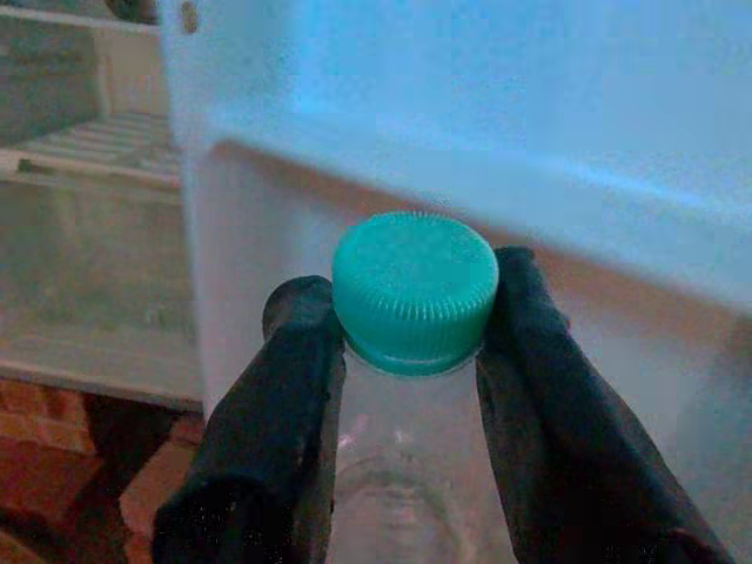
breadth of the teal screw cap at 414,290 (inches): 1
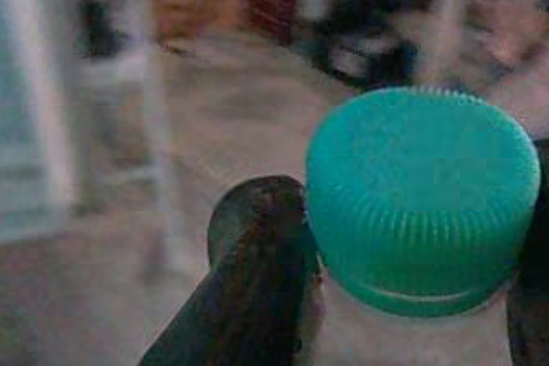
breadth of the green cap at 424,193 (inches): 1
